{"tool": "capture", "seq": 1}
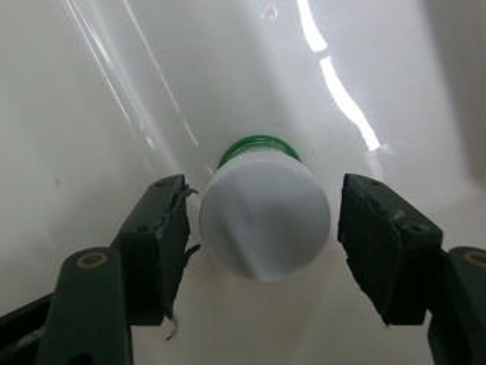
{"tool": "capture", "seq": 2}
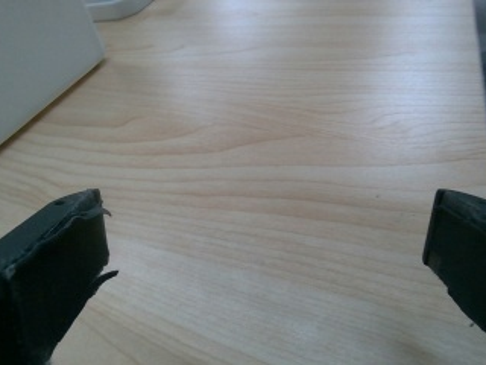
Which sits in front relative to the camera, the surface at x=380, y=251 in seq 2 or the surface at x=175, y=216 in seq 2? The surface at x=380, y=251 in seq 2.
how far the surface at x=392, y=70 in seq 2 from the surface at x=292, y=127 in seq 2 79 mm.
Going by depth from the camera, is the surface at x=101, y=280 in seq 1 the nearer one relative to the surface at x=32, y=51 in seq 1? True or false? True.
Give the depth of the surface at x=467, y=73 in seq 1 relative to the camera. 139 mm.
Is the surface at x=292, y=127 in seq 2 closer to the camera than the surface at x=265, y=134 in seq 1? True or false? False.
